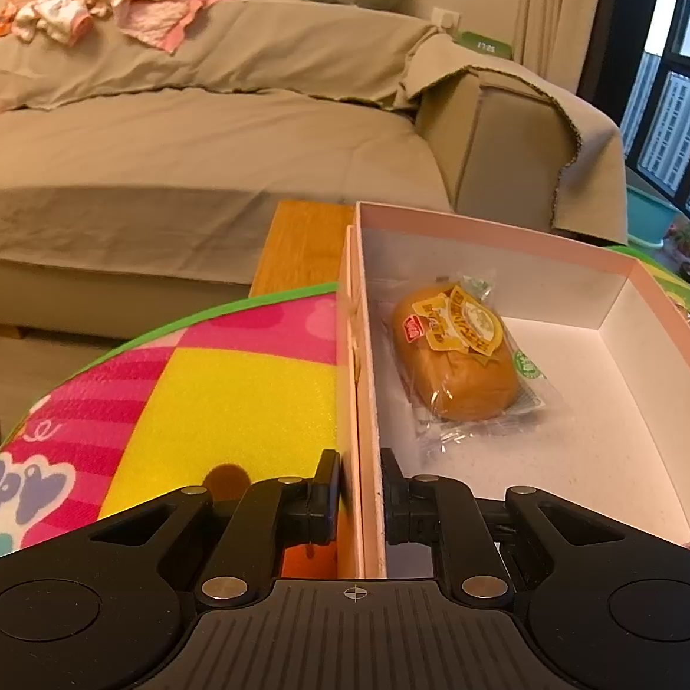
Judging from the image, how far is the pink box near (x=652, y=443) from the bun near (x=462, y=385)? 12.8 cm
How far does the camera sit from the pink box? 20.6 cm
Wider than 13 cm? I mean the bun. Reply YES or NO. NO
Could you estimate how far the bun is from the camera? 19.2 cm
